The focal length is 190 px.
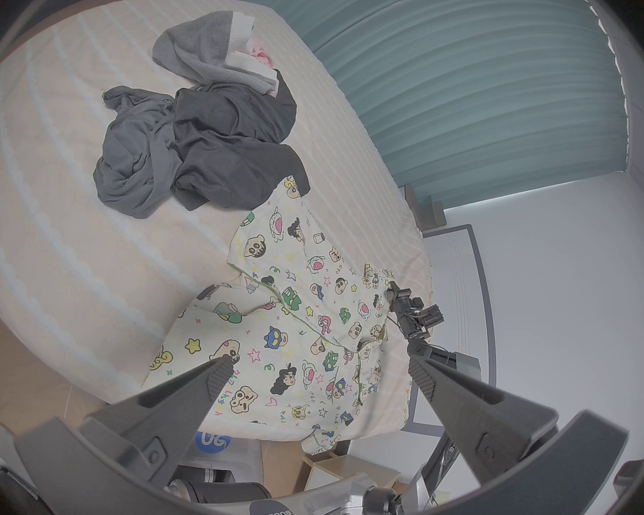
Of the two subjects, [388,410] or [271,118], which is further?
[388,410]

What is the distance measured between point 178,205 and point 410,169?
171.2 cm

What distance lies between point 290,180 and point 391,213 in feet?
2.566

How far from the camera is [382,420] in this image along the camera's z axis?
54.8 centimetres

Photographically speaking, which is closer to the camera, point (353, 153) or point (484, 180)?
point (353, 153)

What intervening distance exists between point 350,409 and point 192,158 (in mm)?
614

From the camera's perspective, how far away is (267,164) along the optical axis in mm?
313

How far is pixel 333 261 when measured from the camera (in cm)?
48.5

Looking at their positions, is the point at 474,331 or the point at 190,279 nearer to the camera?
the point at 190,279

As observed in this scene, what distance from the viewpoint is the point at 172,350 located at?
186 mm

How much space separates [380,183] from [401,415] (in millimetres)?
1169

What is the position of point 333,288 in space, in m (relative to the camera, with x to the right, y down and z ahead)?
(0.029, 0.076, 0.472)

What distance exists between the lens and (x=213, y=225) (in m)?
0.270

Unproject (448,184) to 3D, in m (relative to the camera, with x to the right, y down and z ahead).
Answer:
(1.115, -0.650, 1.448)

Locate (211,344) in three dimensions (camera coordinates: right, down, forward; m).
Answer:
(-0.153, 0.119, 0.226)

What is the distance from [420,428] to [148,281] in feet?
4.027

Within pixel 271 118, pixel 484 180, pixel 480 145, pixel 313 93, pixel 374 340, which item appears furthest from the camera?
pixel 484 180

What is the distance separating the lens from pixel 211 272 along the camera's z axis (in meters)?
0.257

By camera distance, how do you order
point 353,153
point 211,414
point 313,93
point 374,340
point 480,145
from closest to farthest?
point 211,414
point 374,340
point 313,93
point 353,153
point 480,145

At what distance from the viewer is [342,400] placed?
392 mm

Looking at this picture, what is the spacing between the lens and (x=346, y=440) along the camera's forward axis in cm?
41.5

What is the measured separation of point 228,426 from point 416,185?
1.925m

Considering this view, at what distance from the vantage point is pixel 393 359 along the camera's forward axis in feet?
2.225
